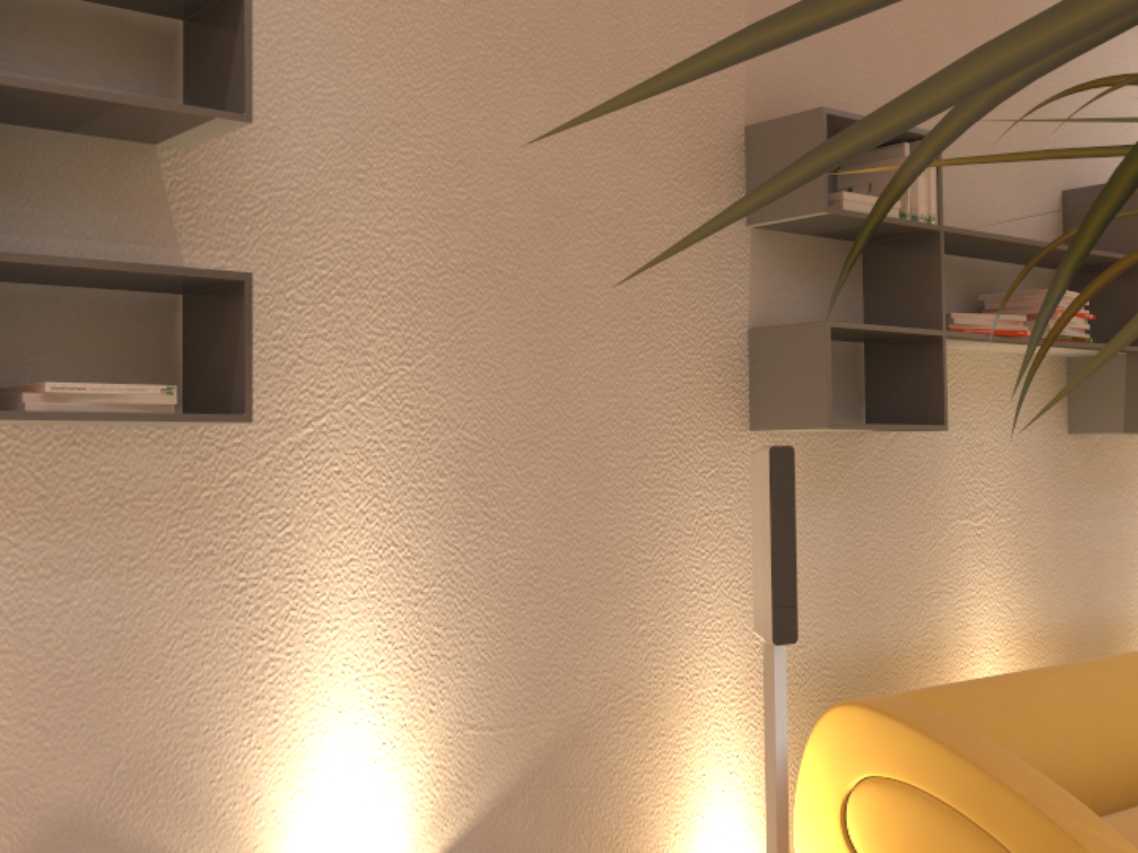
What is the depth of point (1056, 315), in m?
4.107
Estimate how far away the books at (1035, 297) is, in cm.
412.1
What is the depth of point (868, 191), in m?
3.687
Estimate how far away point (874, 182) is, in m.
3.719
